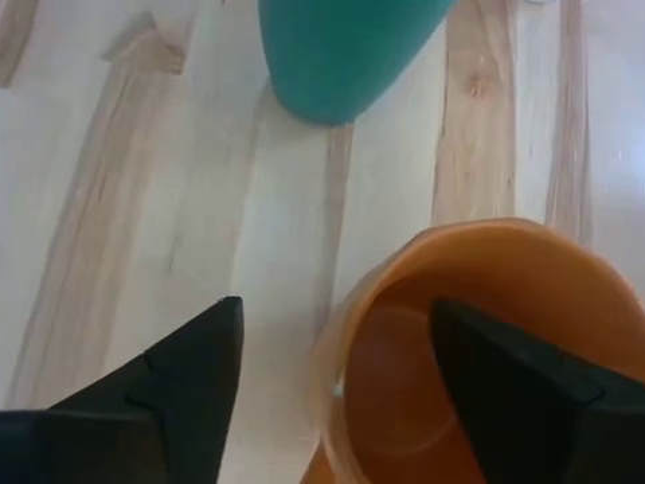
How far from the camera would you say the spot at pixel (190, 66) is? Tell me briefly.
Estimated at 21.5 cm.
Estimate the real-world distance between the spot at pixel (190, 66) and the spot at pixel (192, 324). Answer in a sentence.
I'd say 17.2 cm.
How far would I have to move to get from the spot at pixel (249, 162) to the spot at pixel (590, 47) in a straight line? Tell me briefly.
21.4 cm or so.
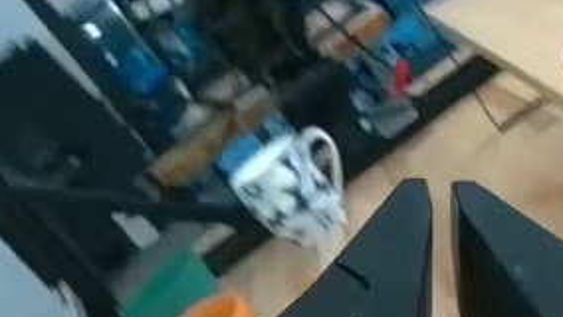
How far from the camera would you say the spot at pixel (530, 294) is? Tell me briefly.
Estimated at 6.7 cm.
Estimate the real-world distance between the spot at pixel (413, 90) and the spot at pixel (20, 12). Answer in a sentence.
I'd say 211.7 cm.
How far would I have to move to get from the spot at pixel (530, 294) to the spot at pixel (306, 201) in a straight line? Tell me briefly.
58.9 cm or so.
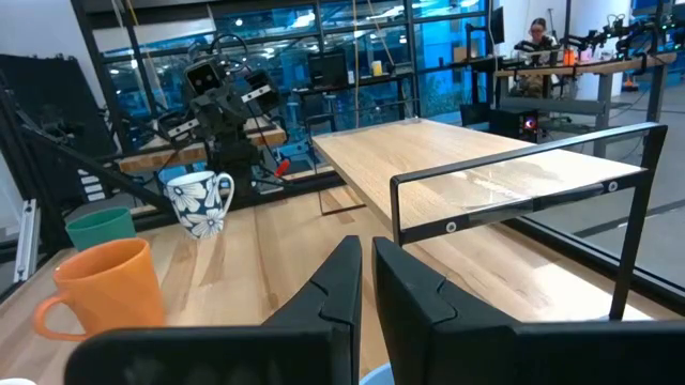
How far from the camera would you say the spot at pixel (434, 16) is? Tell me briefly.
Estimated at 457.3 cm.
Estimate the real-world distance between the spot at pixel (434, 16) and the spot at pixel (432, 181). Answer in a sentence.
I'd say 498.4 cm.
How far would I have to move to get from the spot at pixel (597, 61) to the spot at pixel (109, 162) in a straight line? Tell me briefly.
365.1 cm or so.
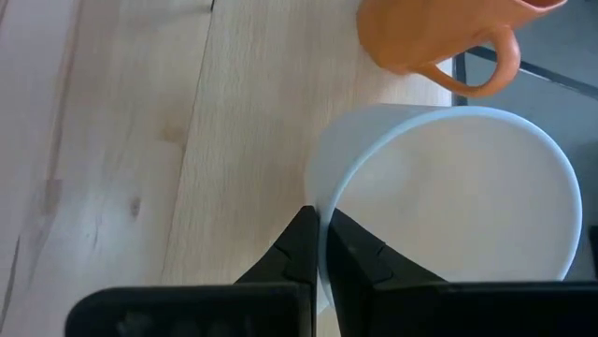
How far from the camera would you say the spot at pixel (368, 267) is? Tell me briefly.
Estimated at 6.5 cm.
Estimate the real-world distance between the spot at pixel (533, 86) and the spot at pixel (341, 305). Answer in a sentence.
I'd say 244.9 cm.
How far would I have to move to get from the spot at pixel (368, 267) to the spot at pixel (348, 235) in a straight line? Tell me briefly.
1.7 cm or so.
